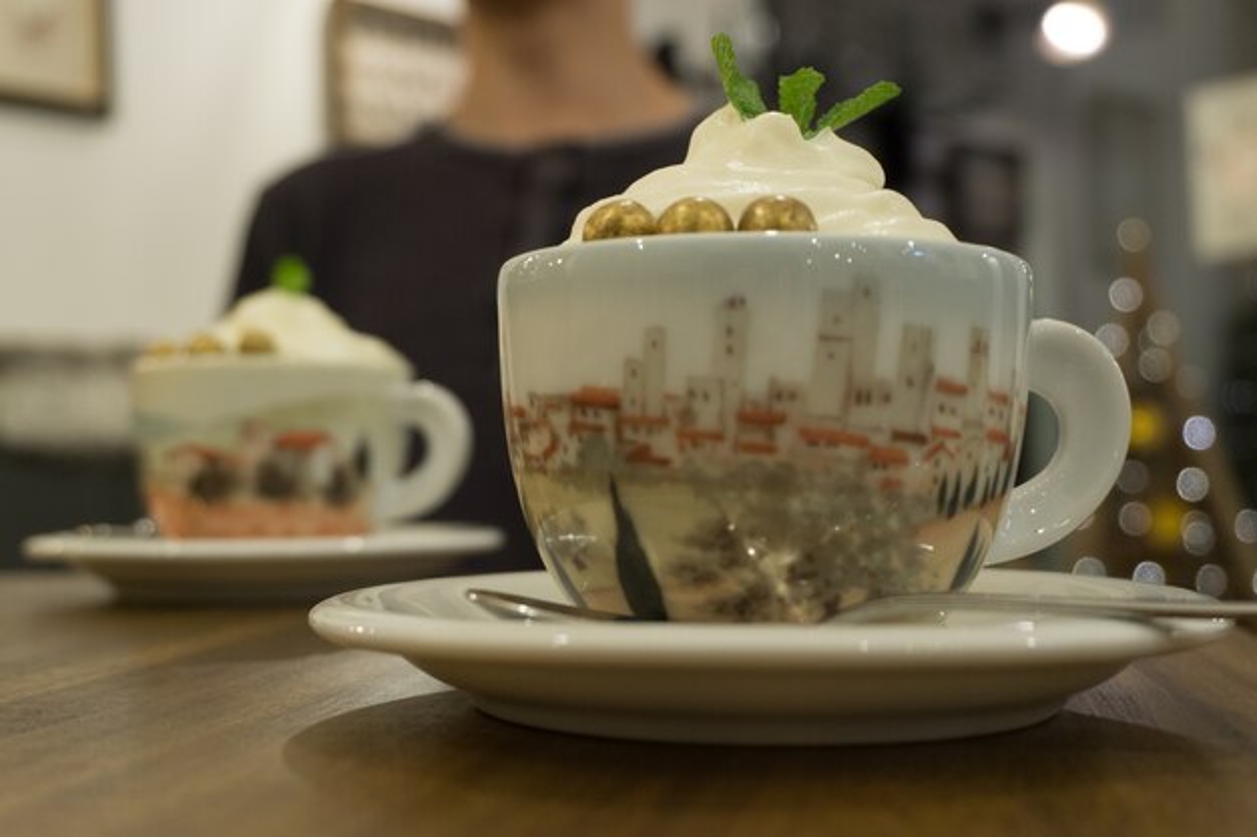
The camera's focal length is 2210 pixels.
Query: how far away is the whipped cream swirl located at column 782, row 171 from the camera in this shot
Result: around 17.3 inches
Query: the depth at the gold chocolate ball located at column 776, row 215?
Result: around 16.3 inches
Query: Give an estimate of the distance between the white ceramic cup located at column 794, row 420 and the whipped cream swirl located at column 782, row 171.
Result: around 2.5 inches
Query: Can you tell how far the white ceramic cup located at column 794, row 420 is from the camera?
Result: around 15.7 inches
Query: Less than 8 inches from the camera: is that where the white saucer located at column 760, row 667 is?
Result: nope
Query: I need to know which of point column 745, row 213 and point column 1023, row 645 is farther from the camera.
Result: point column 745, row 213
Query: Is point column 962, row 322 less than 30 inches away from where the picture was taken?
Result: yep
